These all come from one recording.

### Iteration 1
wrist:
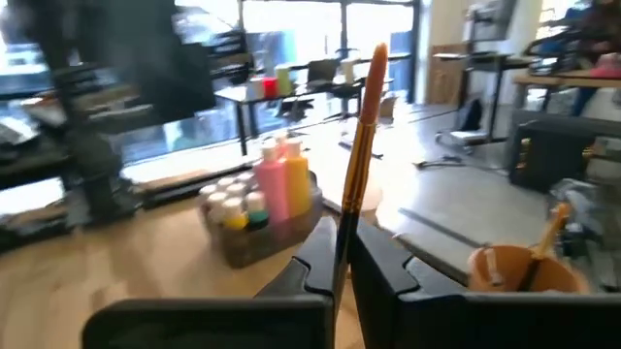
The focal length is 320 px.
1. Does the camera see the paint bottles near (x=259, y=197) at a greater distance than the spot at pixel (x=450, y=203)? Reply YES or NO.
NO.
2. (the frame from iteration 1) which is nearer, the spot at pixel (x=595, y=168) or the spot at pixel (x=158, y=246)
That's the spot at pixel (x=158, y=246).

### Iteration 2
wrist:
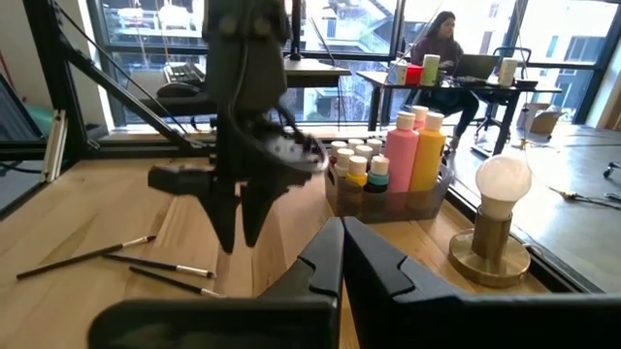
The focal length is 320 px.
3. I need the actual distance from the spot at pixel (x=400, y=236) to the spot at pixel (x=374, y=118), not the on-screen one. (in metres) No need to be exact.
Somewhere around 2.3 m.
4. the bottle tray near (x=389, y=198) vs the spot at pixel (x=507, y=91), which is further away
That's the spot at pixel (x=507, y=91).
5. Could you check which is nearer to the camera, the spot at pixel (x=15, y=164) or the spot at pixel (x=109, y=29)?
That would be the spot at pixel (x=15, y=164).
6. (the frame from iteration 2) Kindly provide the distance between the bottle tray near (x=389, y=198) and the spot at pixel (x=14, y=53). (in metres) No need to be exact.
Close to 3.8 m.
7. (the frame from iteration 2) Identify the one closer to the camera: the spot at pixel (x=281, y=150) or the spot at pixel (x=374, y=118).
Pretty sure it's the spot at pixel (x=281, y=150).
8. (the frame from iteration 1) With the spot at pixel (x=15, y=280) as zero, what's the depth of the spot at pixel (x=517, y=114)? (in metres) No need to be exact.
2.1 m farther.
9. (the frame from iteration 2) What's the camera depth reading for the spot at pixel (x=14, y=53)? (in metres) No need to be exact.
It's 2.8 m away.
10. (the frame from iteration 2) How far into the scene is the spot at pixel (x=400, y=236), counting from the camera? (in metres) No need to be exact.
Depth: 0.5 m.
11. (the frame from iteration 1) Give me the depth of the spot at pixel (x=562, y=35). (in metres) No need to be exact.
About 2.4 m from the camera.
